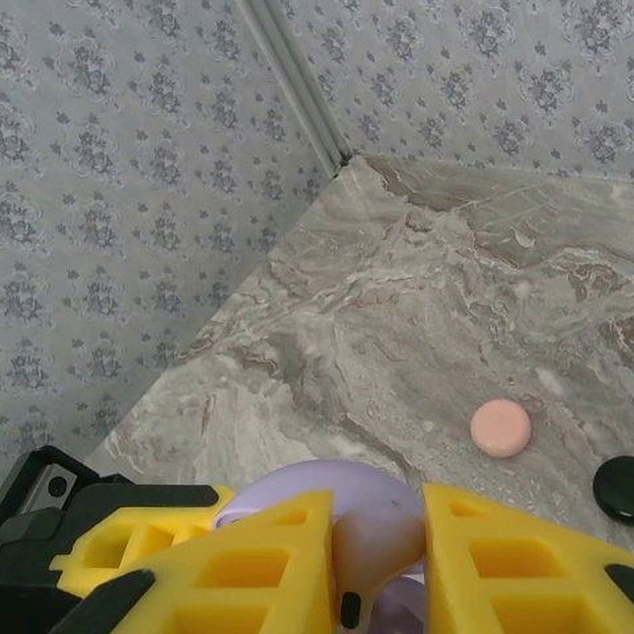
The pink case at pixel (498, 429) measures 4.9 centimetres across.
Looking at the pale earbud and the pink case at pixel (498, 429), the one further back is the pink case.
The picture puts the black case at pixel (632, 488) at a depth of 35.9 centimetres.
